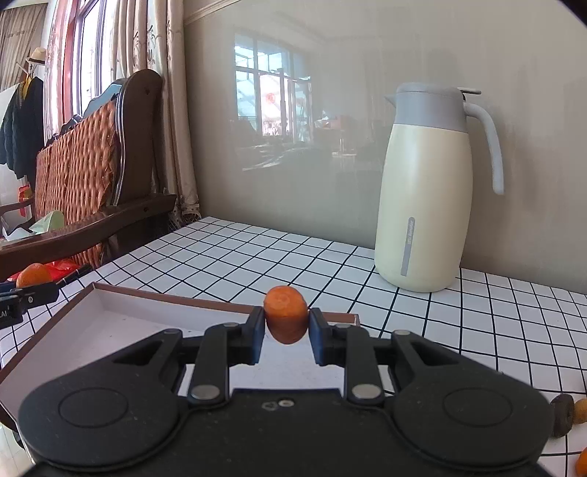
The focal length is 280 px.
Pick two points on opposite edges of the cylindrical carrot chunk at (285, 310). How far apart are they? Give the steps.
True size ≈ 3.0 cm
Endpoints: (281, 286), (292, 343)
Apparent size = sqrt((292 - 281)^2 + (343 - 286)^2) = 58 px
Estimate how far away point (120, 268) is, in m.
0.428
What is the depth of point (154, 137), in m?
0.612
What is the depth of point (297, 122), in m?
0.491
